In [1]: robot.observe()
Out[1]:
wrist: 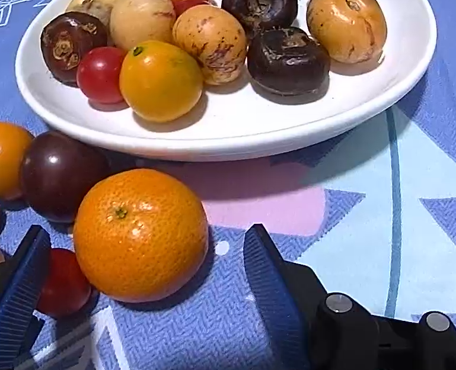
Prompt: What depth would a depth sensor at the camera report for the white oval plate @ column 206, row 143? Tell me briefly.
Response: The depth is 12 cm.

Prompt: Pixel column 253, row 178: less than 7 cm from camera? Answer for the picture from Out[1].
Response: no

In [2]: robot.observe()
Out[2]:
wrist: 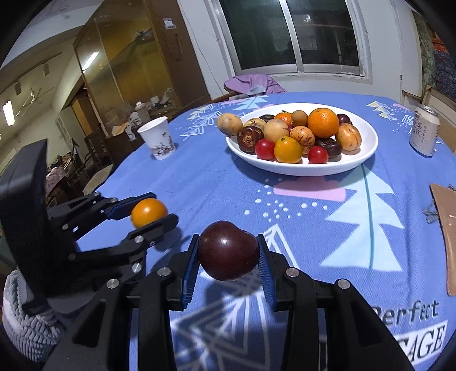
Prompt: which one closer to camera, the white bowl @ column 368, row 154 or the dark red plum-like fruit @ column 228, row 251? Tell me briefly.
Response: It's the dark red plum-like fruit.

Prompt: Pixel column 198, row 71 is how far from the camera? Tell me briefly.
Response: Depth: 120 cm.

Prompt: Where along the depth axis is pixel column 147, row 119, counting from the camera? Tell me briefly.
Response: I'd say 120 cm.

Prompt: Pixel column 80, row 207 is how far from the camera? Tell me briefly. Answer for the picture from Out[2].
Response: Its depth is about 13 cm.

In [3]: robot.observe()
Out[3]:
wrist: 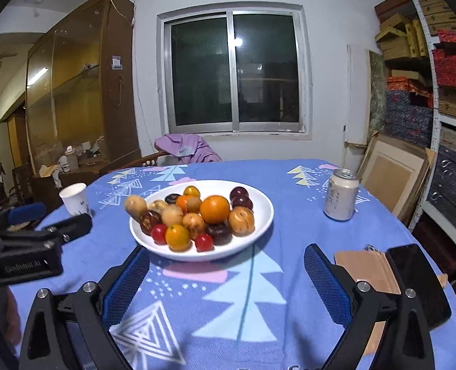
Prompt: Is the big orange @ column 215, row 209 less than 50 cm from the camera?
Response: yes

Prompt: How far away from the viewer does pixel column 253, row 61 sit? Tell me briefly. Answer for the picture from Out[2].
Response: Close to 118 cm.

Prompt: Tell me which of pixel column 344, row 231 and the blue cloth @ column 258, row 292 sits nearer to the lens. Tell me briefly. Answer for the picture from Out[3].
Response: The blue cloth @ column 258, row 292 is closest.

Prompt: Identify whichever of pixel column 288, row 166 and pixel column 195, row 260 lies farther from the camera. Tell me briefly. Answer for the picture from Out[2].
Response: Pixel column 288, row 166 is the farther one.

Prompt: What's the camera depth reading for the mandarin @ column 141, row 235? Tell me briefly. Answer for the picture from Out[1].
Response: Somewhere near 11 cm.

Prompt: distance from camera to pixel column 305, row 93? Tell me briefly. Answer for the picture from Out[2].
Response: That's 48 cm.

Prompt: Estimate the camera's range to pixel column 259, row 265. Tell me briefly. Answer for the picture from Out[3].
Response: Maybe 26 cm.

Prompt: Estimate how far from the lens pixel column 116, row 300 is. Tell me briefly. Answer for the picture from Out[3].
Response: It's about 6 cm away.

